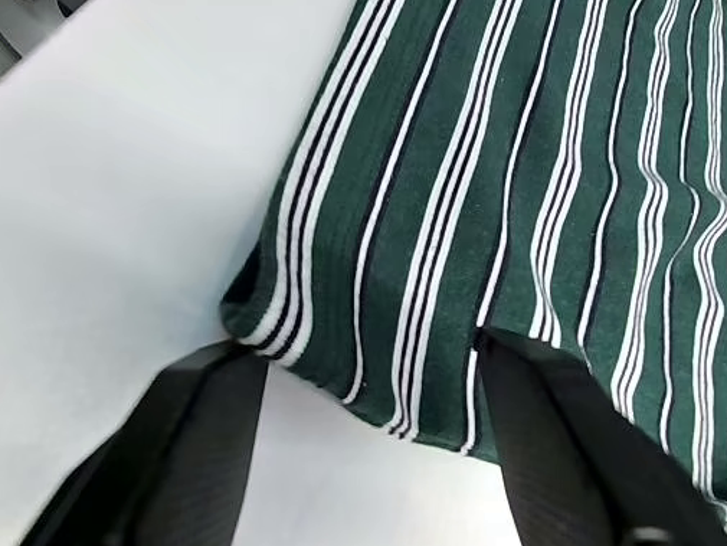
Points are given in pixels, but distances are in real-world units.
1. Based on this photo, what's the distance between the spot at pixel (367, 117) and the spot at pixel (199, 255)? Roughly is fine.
Approximately 6 cm.
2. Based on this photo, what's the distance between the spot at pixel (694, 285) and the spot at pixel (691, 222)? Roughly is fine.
Approximately 3 cm.
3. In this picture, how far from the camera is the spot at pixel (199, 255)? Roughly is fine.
Approximately 11 cm.
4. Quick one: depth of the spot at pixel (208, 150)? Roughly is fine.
Approximately 11 cm.
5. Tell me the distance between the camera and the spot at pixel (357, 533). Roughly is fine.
Approximately 11 cm.
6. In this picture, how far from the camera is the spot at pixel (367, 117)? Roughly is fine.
Approximately 13 cm.
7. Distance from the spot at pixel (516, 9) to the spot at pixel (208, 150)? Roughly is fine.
Approximately 13 cm.
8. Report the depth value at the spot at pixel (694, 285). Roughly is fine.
Approximately 17 cm.
